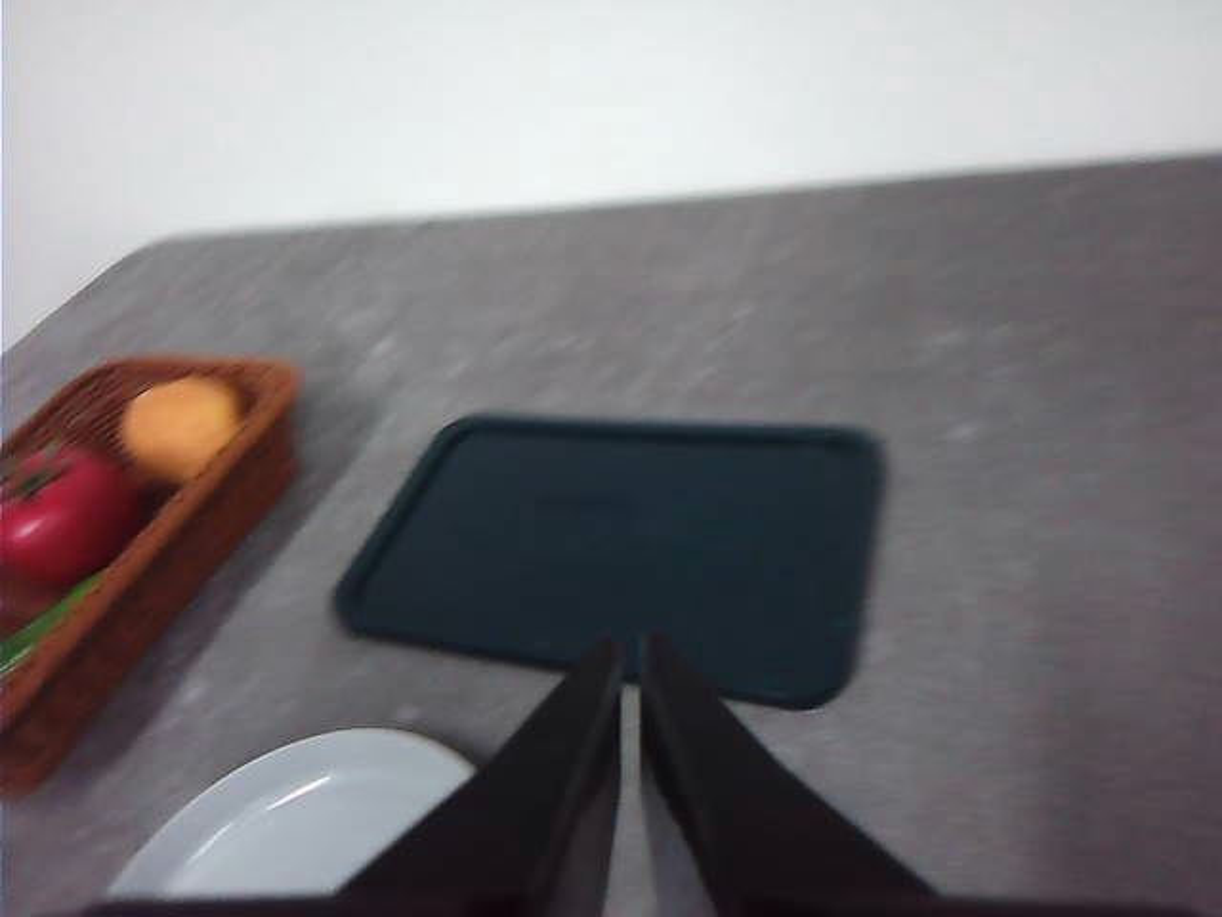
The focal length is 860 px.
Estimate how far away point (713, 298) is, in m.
0.59
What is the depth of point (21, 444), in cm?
55.3
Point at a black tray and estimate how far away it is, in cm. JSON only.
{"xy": [537, 535], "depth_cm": 45.7}
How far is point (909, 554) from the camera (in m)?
0.40
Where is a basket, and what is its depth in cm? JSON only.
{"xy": [83, 658], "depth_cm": 42.4}
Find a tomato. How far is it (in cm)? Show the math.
Position in the image: (69, 505)
Edge pixels: (71, 447), (71, 583)
Span in the image = 583 - 447 = 136 px
Actual span ≈ 7.7 cm
Depth = focal length × actual span / span in the image = 860 × 7.7 / 136 = 48.7 cm
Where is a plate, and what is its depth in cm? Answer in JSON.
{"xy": [294, 822], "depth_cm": 36.3}
